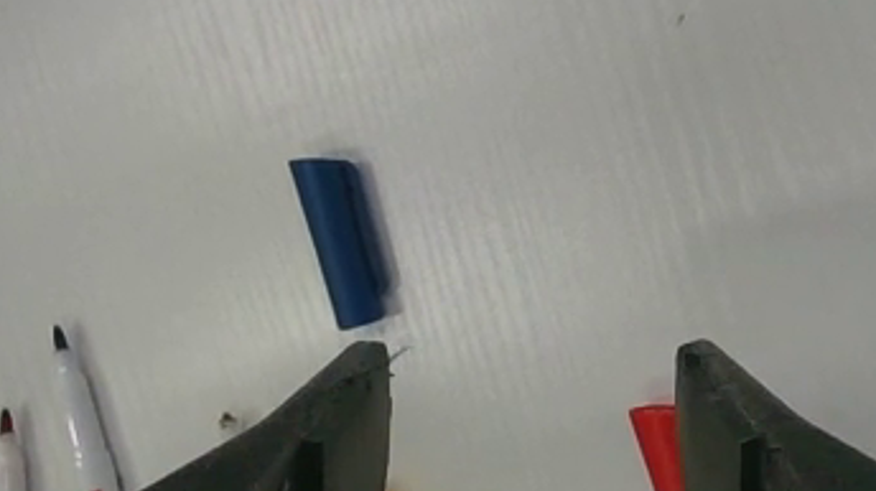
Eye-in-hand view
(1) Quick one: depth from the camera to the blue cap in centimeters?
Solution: Close to 23.1 centimeters.
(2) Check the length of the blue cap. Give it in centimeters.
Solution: Roughly 3.9 centimeters at its longest.
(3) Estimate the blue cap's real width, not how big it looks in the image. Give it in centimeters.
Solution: About 1.5 centimeters, judging by the image.
